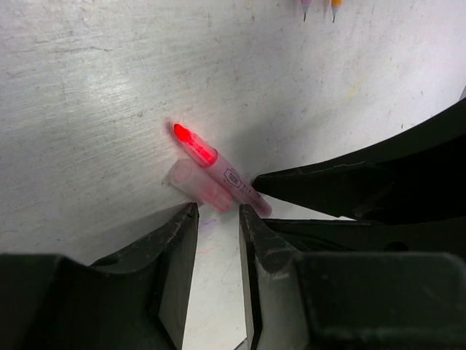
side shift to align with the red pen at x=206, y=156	Left 0.2 inches
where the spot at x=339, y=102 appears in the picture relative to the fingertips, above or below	Above
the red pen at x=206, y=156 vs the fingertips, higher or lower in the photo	Higher
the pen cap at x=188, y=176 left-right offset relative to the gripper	Left 0.5 inches
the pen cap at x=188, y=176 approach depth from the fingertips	0.2 inches
